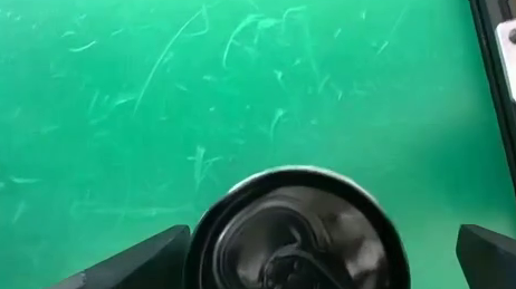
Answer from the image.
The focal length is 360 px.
Prompt: Can you tell me the distance from the gripper's fingers to the black-topped can at <299, 276>?
Response: 2.4 cm

